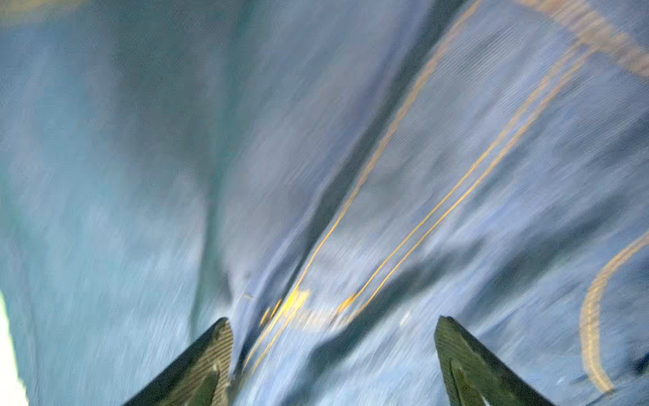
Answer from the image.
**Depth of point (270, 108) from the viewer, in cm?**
Approximately 10.2 cm.

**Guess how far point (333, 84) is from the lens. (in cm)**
The depth is 9.5 cm.

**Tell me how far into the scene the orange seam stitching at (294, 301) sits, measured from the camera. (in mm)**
143 mm, roughly.

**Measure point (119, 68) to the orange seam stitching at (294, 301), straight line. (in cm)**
It comes to 14.3 cm.

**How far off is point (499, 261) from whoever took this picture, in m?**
The camera is 0.114 m from point (499, 261).

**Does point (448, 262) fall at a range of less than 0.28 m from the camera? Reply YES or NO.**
YES.

